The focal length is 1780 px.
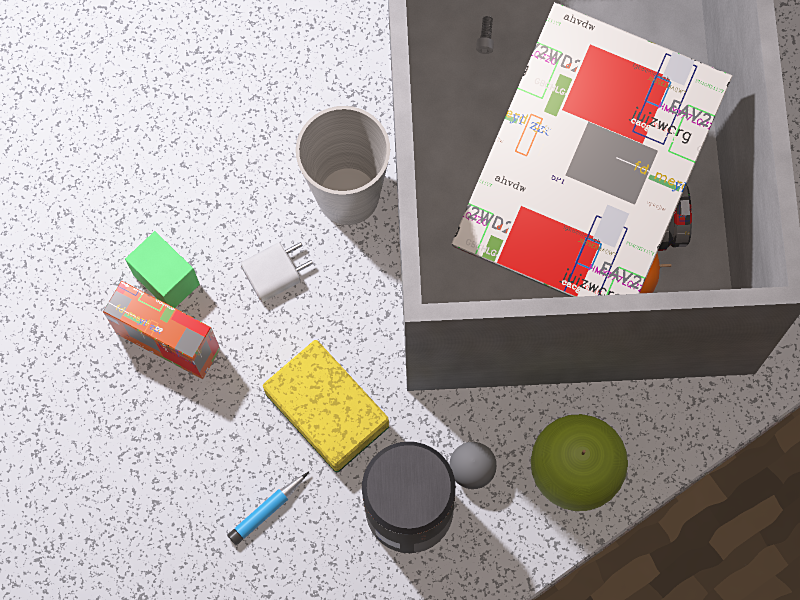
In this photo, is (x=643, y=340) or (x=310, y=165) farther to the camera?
(x=310, y=165)

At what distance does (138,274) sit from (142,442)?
144 millimetres

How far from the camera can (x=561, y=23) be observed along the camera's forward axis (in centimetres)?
140.8

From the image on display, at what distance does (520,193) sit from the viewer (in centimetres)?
141.0

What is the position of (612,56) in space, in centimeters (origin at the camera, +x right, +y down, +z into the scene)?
(16.7, -19.2, 140.5)

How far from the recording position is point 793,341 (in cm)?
154.3

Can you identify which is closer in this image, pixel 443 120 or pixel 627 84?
pixel 627 84

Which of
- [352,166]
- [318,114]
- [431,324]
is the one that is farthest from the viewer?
[352,166]

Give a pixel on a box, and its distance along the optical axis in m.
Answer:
[591,158], 1.406 m

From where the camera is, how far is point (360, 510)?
150.6cm

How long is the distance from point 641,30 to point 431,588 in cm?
54.1

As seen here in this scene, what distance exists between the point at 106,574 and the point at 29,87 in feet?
1.476

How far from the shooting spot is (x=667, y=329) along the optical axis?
137.9 cm

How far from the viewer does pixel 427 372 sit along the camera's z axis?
1475 millimetres

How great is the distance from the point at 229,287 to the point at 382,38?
27.2 centimetres

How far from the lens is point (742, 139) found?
4.839 feet

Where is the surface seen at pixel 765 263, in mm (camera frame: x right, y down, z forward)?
(288, -29, 1407)

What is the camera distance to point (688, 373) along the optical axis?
1521 millimetres

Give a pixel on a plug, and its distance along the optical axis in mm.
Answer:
(272,271), 1545 mm
